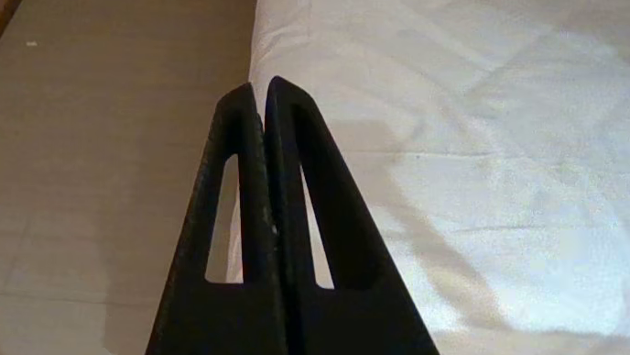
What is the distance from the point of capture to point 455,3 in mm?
699

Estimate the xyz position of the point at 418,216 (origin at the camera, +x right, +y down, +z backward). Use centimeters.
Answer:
(8.0, 3.1, -50.6)

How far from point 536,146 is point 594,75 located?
13.5 centimetres

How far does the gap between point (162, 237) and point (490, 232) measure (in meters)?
0.738

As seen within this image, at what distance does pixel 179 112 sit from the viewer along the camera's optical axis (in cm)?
130.1

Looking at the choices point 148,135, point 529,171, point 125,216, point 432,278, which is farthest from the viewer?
point 148,135

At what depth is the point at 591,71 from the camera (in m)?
0.641

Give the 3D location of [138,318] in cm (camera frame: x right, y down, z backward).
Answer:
(-30.2, 24.2, -100.9)

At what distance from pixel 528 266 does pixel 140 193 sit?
0.835 metres

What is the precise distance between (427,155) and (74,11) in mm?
1257

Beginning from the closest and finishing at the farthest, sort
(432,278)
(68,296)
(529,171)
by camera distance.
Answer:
(432,278)
(529,171)
(68,296)

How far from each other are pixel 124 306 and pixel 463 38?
2.313ft

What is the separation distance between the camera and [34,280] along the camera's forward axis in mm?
1018

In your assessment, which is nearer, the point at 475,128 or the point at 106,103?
the point at 475,128

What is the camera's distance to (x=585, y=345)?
48.1 centimetres

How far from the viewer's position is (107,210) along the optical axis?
112.6 cm

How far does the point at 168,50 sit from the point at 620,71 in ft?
3.385

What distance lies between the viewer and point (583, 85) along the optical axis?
2.045ft

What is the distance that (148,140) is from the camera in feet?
4.068

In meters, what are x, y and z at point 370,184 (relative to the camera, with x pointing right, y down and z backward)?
(0.044, 0.005, -0.521)

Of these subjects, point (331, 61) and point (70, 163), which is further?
point (70, 163)

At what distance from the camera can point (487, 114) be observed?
579 mm

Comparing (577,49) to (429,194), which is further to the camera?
(577,49)
